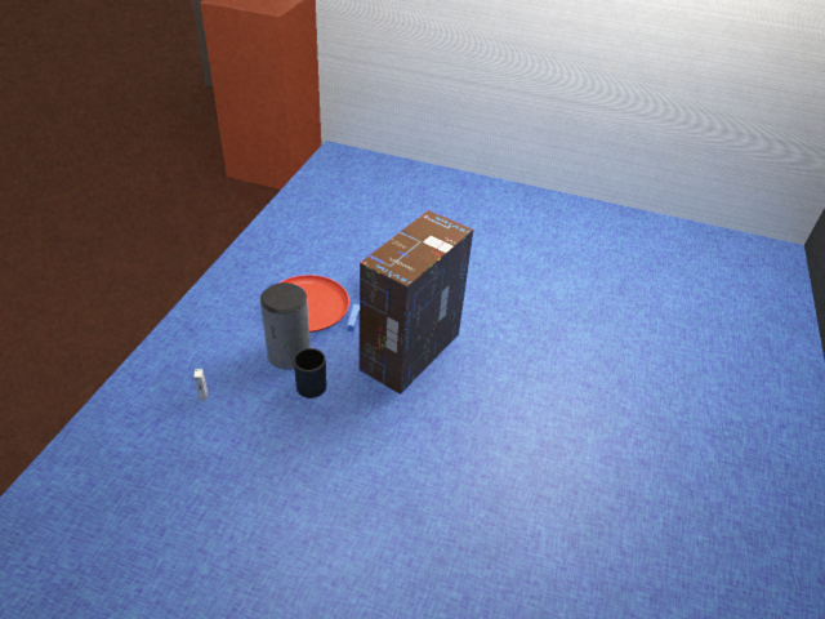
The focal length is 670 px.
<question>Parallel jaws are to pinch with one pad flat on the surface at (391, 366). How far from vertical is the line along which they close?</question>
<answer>90°</answer>
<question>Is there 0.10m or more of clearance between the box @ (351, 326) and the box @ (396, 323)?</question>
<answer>nope</answer>
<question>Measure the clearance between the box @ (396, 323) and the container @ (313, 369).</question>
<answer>0.05m</answer>
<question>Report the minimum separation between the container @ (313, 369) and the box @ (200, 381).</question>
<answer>0.13m</answer>
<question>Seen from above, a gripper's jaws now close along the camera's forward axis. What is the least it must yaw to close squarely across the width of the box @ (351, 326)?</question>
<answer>82°</answer>
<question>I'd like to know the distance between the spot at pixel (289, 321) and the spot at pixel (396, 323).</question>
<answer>0.16m</answer>
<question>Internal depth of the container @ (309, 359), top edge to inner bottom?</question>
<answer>0.06m</answer>
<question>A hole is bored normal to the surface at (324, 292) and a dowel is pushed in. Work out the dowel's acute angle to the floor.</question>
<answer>88°</answer>
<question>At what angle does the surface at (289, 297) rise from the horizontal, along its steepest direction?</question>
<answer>0°</answer>
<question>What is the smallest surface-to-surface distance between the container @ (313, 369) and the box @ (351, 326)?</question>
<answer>0.10m</answer>
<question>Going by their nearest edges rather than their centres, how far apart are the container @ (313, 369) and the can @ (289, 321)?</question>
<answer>0.02m</answer>
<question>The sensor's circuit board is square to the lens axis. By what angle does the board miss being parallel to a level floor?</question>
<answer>48°</answer>
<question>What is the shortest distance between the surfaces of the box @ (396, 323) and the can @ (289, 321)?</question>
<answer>0.08m</answer>
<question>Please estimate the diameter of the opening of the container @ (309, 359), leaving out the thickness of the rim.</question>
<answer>0.04m</answer>
